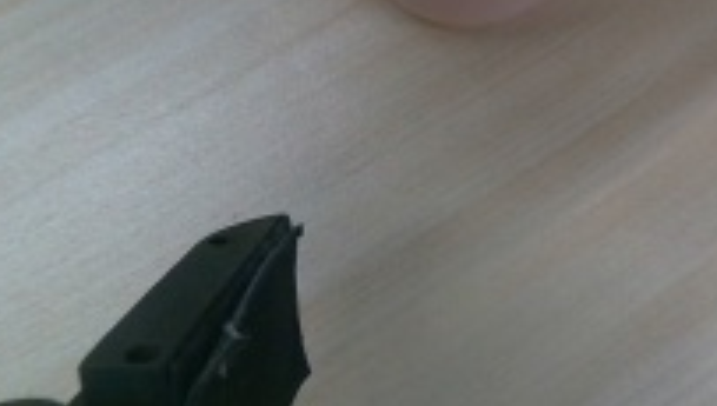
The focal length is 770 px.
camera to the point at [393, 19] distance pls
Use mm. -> 158 mm from the camera.
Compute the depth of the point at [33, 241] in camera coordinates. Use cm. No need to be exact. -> It's roughly 15 cm from the lens.
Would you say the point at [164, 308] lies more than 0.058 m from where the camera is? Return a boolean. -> true
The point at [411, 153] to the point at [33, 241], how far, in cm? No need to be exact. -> approx 7 cm
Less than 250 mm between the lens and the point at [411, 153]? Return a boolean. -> true
